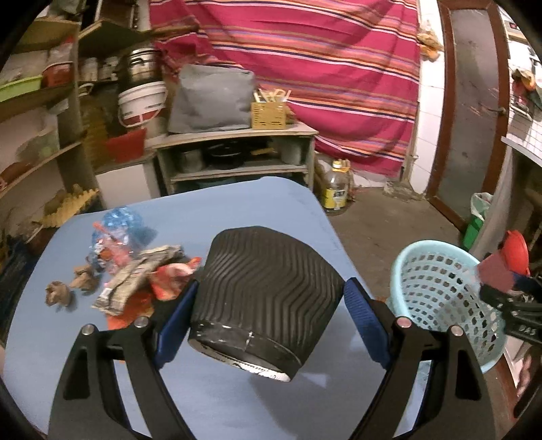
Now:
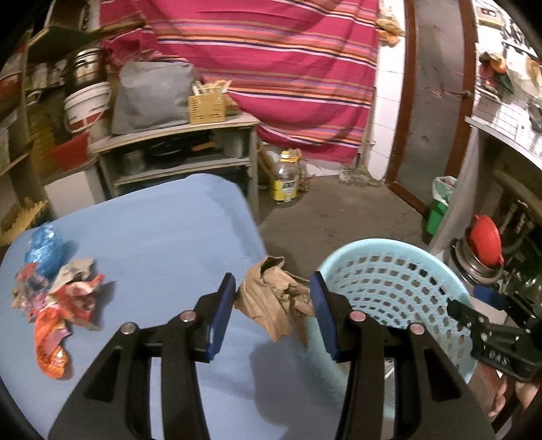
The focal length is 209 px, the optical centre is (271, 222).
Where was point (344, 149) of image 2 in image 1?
[389, 162]
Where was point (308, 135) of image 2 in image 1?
[356, 146]
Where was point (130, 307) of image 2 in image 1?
hidden
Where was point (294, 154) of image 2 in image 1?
[344, 164]
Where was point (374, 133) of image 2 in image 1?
[417, 147]
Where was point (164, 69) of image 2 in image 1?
[225, 74]
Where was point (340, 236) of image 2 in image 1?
[385, 246]
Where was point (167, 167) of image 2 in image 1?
[226, 168]
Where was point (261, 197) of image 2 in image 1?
hidden
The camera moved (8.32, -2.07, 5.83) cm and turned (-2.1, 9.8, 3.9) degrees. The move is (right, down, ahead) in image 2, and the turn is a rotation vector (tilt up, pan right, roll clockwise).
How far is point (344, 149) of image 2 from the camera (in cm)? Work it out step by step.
Same point in image 1: (389, 162)
Lens distortion: too large to triangulate
Depth ≈ 149.3 cm
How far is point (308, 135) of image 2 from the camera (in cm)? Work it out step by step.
Same point in image 1: (356, 146)
Lens distortion: too large to triangulate
Depth ≈ 133.2 cm
